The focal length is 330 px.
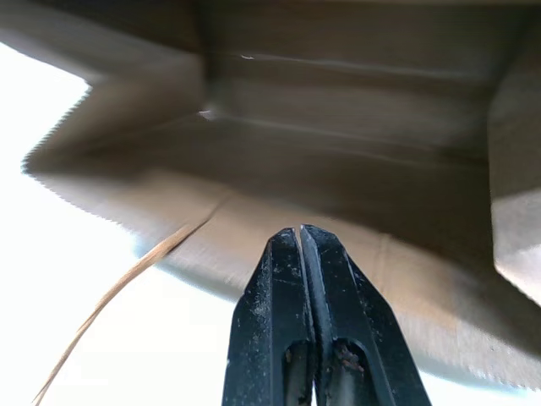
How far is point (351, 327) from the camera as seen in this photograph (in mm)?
61

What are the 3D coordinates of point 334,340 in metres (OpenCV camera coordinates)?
(0.012, 0.025, 0.059)

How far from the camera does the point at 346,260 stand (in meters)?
0.076

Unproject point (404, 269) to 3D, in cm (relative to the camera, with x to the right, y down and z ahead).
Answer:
(6.0, 2.9, 14.4)

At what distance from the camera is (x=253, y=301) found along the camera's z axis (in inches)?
2.62

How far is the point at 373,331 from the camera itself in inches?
2.38

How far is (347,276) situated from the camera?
0.071 meters

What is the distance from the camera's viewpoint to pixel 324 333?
6.1 centimetres

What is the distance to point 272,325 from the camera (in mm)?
60

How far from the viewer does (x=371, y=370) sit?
55 millimetres

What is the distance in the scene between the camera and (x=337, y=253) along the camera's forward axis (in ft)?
0.255

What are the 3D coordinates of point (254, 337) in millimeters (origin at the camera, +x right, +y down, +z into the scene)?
(-2, 24, 59)
